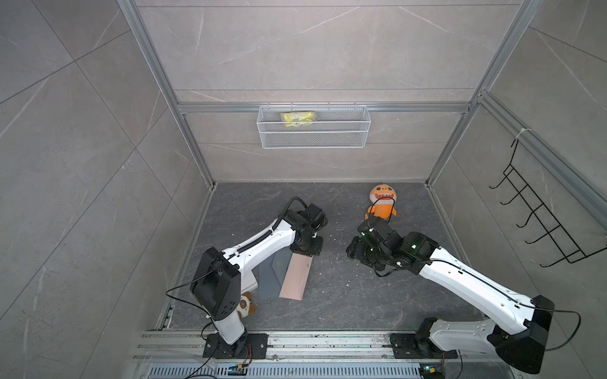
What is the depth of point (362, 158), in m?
1.166
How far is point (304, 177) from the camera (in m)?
1.262
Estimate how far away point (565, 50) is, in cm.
61.4
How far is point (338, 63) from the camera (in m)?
0.824
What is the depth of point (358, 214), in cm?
110.7
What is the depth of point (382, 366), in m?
0.722
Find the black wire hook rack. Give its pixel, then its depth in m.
(572, 253), 0.590 m
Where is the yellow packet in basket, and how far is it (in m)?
(299, 119), 0.853 m
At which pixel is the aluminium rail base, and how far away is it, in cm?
(159, 355), 74.7 cm
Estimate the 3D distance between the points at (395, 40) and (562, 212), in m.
0.716
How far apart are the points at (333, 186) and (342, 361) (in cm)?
76.1
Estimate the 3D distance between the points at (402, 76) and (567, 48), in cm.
42.3
